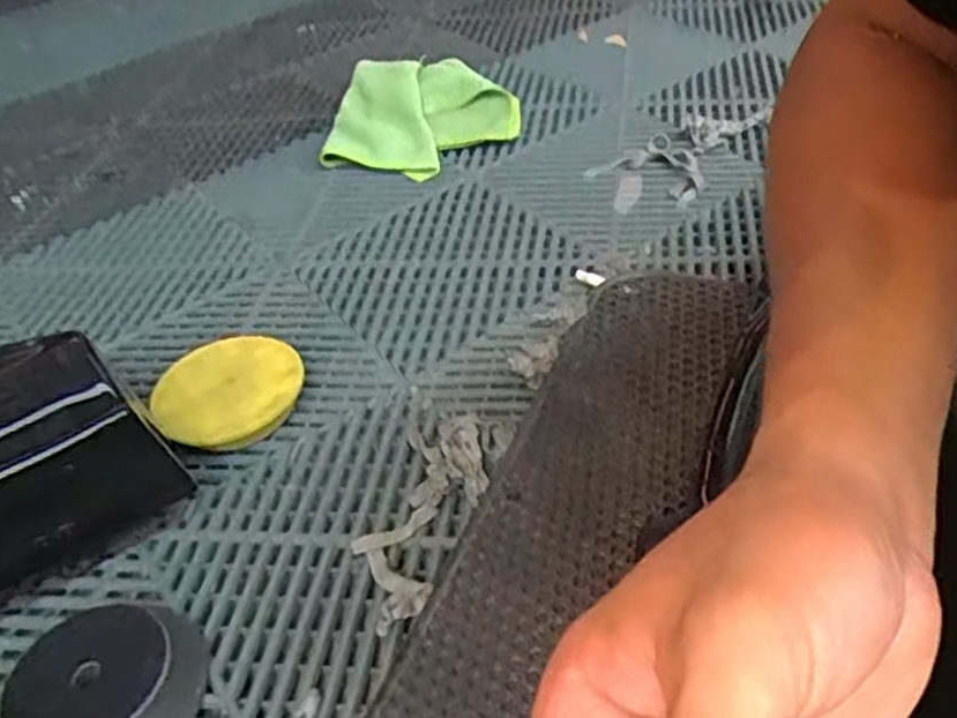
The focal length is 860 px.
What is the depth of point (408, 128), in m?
0.89
